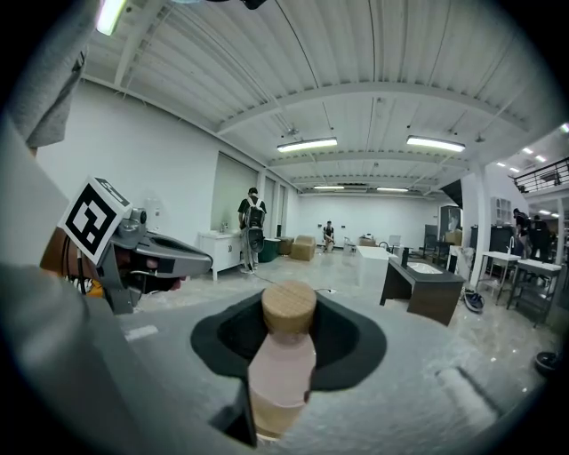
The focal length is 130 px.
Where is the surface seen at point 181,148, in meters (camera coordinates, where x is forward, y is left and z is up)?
(1.763, 1.830, 1.246)

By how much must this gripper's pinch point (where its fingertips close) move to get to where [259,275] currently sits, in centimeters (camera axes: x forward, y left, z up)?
(248.8, 59.8, -104.3)

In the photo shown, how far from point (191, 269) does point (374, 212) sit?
221.84 inches

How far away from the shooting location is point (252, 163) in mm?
3546

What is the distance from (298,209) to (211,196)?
12.330 ft

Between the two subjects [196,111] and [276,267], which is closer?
[196,111]

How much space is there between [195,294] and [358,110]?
3.747m

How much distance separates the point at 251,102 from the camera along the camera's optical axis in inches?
65.92

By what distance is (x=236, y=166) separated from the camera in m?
3.147

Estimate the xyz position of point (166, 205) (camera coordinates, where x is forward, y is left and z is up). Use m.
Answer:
(1.671, 1.921, 0.249)

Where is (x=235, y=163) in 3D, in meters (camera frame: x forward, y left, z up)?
(3.081, 1.347, 1.473)

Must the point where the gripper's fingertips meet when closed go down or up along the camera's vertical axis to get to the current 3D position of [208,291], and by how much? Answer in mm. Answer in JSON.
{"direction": "down", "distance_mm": 1000}

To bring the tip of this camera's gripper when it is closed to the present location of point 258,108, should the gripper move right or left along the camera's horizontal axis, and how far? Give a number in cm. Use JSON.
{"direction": "left", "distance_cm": 47.9}

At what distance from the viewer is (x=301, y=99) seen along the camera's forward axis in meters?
1.430

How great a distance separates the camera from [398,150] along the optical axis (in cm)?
241.6

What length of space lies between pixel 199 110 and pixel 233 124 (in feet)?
2.259

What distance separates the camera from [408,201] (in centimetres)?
400.8

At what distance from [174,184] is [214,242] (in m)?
1.181

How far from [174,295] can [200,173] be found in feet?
6.837

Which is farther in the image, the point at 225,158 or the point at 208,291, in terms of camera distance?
the point at 225,158

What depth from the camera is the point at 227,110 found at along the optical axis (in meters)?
1.800

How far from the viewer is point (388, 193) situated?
4.342 metres

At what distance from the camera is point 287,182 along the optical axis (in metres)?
5.220

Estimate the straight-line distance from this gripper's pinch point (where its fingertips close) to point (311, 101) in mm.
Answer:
2120

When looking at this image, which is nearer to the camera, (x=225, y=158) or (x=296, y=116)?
(x=296, y=116)

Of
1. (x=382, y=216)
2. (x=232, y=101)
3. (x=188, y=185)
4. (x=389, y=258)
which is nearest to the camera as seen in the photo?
(x=389, y=258)

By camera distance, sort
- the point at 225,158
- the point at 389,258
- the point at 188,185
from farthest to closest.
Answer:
the point at 225,158 > the point at 188,185 > the point at 389,258
